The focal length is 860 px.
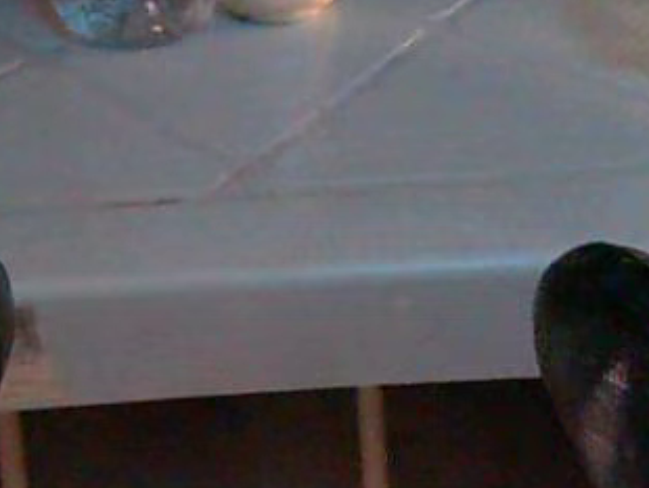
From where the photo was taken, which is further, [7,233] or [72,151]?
[72,151]

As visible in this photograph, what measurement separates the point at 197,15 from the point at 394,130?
9.5 cm

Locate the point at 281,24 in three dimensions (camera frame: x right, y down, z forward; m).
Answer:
(-0.015, -0.078, 0.300)

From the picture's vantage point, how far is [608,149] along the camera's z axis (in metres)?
0.23

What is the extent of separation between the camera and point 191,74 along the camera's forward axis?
0.27 meters

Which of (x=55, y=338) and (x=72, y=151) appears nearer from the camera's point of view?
(x=55, y=338)

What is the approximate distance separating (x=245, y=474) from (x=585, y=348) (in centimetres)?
85.3

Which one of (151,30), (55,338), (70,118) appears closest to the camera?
(55,338)

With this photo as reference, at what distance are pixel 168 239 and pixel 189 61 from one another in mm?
99

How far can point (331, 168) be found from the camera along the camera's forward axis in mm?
224

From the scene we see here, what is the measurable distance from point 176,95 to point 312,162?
5.9 centimetres

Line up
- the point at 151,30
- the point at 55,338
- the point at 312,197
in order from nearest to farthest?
the point at 55,338 → the point at 312,197 → the point at 151,30

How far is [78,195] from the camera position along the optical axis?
216 mm

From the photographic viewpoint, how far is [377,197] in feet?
0.70

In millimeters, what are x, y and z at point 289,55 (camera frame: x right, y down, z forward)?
(-12, -62, 281)

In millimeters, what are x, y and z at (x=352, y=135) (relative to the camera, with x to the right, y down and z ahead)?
(7, -30, 239)

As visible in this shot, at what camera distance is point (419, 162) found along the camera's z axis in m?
0.23

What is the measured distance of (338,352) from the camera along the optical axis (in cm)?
18.8

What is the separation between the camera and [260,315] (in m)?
0.18

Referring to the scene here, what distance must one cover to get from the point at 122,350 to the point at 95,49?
0.466 ft

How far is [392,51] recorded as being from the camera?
0.918 ft

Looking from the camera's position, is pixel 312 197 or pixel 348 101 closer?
pixel 312 197

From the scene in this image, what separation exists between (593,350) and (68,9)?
9.47 inches
